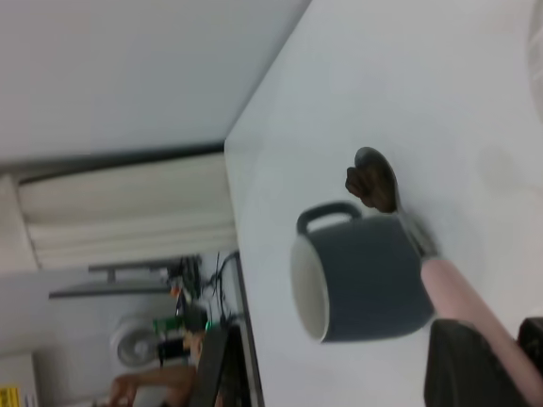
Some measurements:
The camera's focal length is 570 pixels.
> Which one is less deep in the scene, the spot at x=20, y=396 or the spot at x=253, y=278?
The spot at x=253, y=278.
> is the spot at x=38, y=346 nearer to camera compared to the spot at x=71, y=126
Nope.
> Find the distance between the fan at x=137, y=342 and the camera.
2.71 meters.
> Estimate the distance between the camera and the spot at x=10, y=298.
2.64 meters.
> If you measured straight from the fan at x=137, y=342 to the spot at x=81, y=314 with a ruler, what would you get?
0.30 meters.
> Which is more close to camera, the spot at x=189, y=142 or the spot at x=81, y=314?
The spot at x=189, y=142.
